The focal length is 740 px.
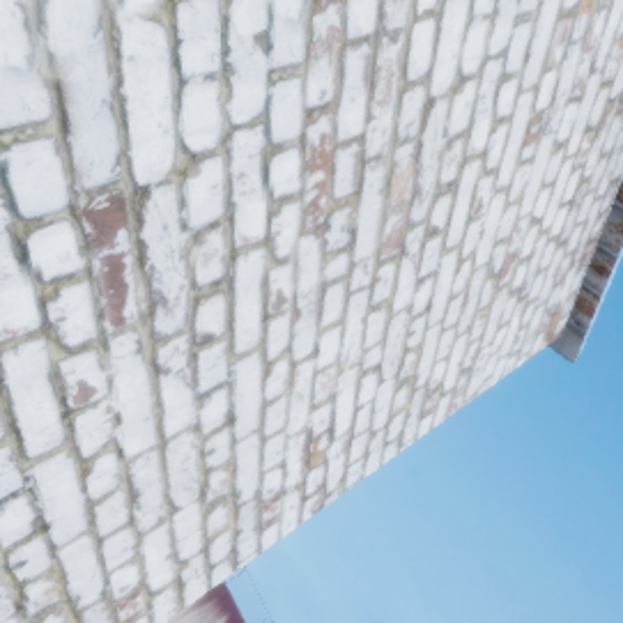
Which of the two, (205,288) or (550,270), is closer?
(205,288)

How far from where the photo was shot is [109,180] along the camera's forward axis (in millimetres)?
3556

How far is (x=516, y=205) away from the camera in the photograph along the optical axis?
6267mm

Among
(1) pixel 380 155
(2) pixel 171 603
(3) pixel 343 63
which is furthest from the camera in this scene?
(2) pixel 171 603

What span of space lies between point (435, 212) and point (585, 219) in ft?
9.31

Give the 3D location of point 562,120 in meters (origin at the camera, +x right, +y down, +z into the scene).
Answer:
(2.13, -1.62, 5.95)

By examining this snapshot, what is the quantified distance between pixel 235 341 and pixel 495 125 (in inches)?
96.9

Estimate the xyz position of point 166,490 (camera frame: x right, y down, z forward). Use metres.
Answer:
(-0.93, 1.22, 5.27)

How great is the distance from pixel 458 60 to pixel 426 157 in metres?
0.68

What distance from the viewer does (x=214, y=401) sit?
504cm

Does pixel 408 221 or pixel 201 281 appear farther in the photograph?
pixel 408 221

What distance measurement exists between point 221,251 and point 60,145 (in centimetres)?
115

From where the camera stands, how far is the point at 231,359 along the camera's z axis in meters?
4.89

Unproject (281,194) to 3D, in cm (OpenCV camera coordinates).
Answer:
(-14, -67, 431)

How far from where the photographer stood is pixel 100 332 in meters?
4.05

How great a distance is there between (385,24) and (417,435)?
475 centimetres

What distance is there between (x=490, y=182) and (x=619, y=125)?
78.3 inches

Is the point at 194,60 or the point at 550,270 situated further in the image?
the point at 550,270

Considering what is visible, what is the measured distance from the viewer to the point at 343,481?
7.14m

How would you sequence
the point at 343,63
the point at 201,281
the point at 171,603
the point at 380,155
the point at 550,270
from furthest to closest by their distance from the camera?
the point at 550,270 > the point at 171,603 > the point at 380,155 > the point at 201,281 > the point at 343,63

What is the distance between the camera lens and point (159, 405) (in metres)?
4.70

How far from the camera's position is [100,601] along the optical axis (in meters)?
5.51

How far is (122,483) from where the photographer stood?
491 cm
